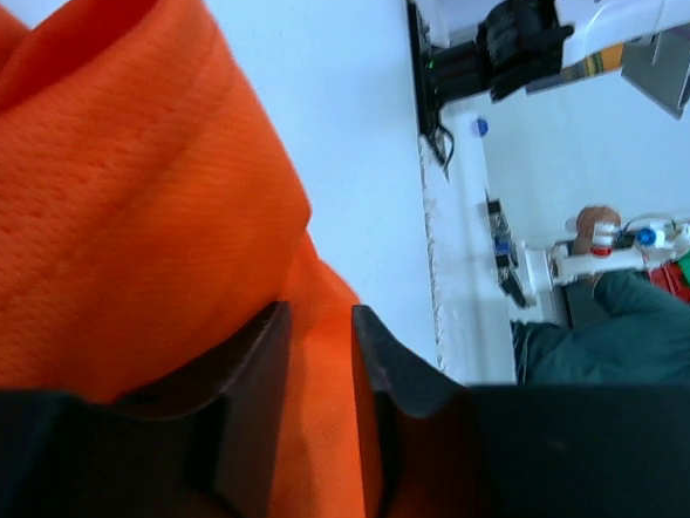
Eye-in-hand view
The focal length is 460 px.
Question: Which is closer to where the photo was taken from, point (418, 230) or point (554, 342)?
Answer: Point (418, 230)

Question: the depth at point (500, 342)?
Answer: 0.757 m

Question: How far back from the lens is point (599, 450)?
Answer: 0.032 m

